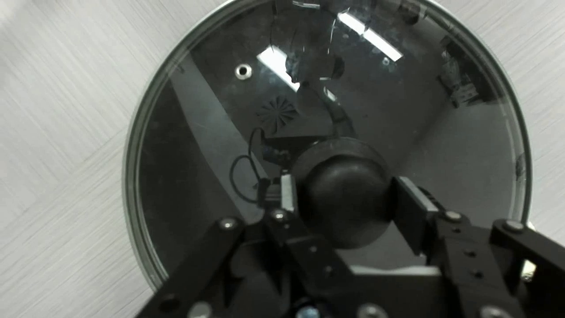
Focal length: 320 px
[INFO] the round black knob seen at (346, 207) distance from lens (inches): 6.2
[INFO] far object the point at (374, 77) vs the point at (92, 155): point at (92, 155)
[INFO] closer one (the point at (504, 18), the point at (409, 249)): point at (409, 249)
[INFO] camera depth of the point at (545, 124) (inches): 12.1
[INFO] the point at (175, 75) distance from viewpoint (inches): 8.0
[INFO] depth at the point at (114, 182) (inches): 12.3
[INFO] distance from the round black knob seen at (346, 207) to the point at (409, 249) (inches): 3.4
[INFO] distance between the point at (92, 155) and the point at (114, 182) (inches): 1.3
